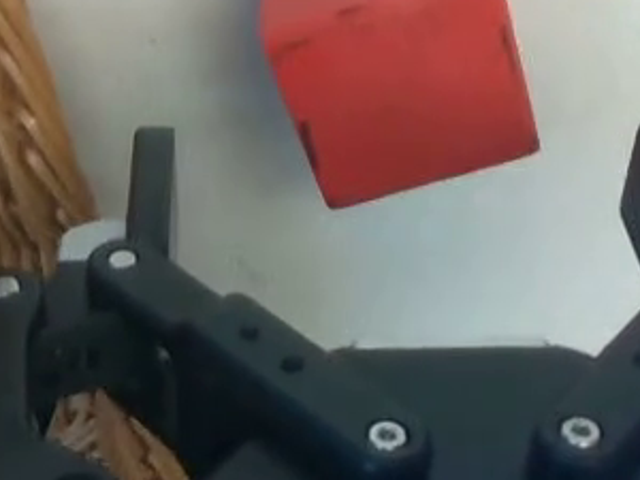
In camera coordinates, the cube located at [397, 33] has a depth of 262mm.
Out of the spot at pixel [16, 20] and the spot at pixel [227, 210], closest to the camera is the spot at pixel [16, 20].
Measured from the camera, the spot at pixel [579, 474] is 131mm away.
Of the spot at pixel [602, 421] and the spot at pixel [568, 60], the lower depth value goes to the spot at pixel [602, 421].
